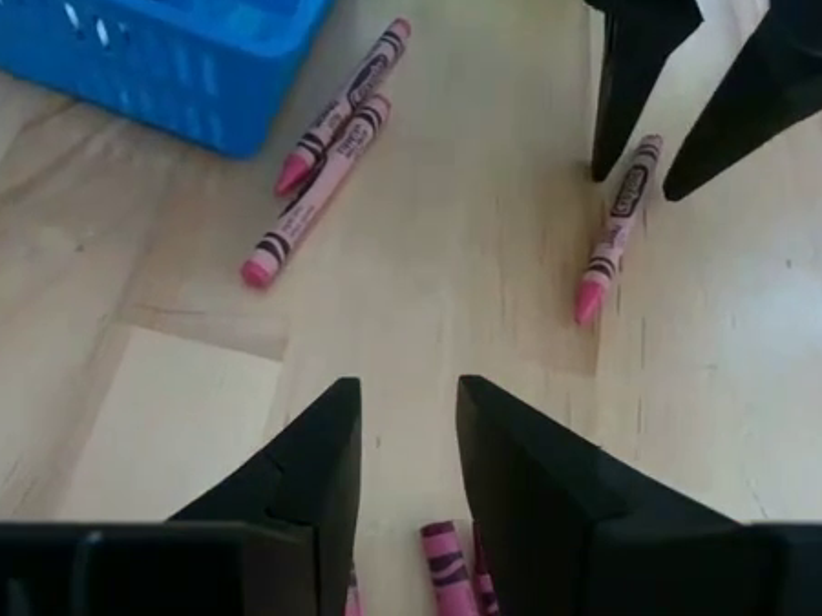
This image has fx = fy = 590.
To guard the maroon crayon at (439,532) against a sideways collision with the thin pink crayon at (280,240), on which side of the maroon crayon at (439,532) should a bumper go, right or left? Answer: Left.
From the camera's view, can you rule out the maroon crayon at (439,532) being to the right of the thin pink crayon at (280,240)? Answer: No.
